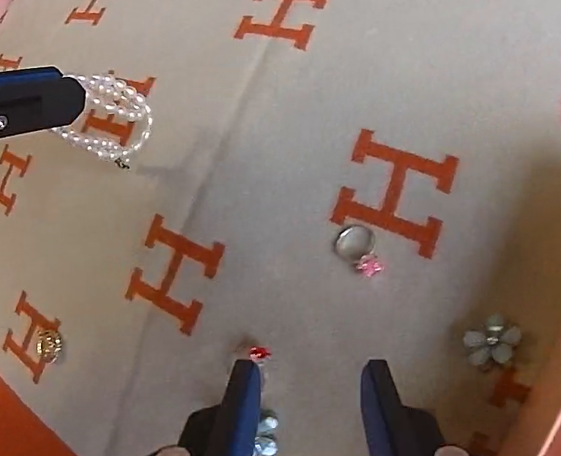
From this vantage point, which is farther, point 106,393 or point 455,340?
point 106,393

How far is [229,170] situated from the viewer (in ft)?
0.695

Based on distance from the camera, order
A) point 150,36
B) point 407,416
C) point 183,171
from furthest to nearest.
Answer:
1. point 150,36
2. point 183,171
3. point 407,416

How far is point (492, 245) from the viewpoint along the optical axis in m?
0.163

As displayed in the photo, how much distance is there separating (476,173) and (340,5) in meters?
0.116

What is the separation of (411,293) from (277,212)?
0.223ft

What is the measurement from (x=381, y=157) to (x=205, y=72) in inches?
4.35

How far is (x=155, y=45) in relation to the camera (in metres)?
0.254

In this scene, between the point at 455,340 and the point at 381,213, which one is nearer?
the point at 455,340

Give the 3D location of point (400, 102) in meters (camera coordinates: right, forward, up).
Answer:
(0.053, 0.190, 0.057)

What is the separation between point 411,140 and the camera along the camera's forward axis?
7.27 inches

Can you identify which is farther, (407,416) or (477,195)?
(477,195)

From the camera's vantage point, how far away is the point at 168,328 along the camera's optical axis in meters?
0.204

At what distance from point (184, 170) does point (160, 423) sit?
0.125 metres

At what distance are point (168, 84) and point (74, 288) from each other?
0.126 m

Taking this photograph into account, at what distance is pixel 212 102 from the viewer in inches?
8.90

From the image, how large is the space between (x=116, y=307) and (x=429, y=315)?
0.152 m

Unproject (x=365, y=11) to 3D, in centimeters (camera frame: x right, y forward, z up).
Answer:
(4.2, 20.8, 11.2)

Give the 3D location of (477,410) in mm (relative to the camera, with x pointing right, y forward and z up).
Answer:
(75, 150, -70)

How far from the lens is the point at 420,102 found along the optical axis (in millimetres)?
187

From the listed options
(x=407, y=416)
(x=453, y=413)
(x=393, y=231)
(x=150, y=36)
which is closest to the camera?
(x=407, y=416)

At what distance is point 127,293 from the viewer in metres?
0.217

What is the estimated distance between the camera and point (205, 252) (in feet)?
0.676
